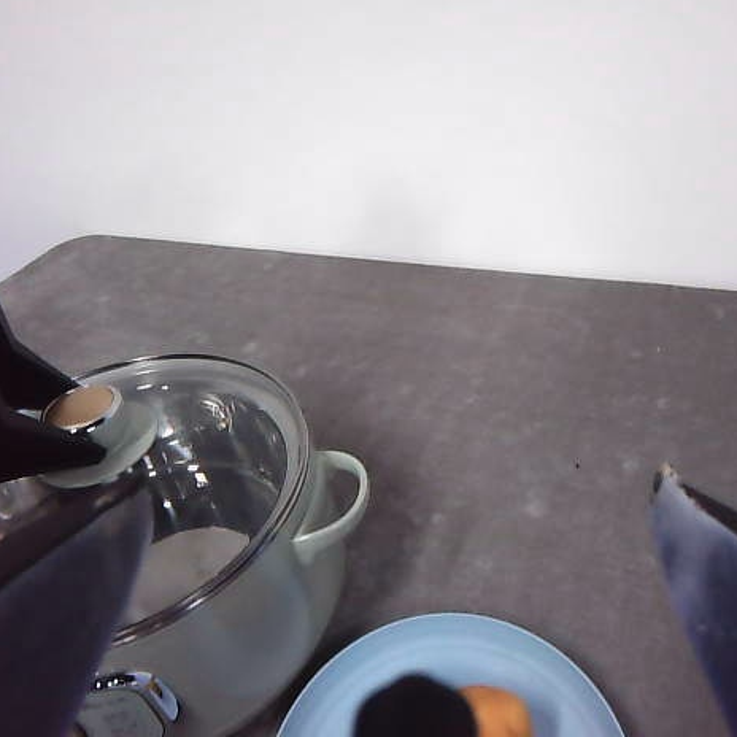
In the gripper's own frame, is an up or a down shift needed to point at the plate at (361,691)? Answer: down
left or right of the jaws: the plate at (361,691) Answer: left
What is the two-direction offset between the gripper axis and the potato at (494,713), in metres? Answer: right by 0.048 metres / down by 0.241 metres
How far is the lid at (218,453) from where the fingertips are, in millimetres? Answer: 414 millimetres
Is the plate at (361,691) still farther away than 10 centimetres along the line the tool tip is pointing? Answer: yes
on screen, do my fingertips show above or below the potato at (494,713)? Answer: above
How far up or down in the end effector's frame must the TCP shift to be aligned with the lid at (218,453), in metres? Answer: down by 0.185 metres
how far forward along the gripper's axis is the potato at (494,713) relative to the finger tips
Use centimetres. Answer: 16.8 centimetres
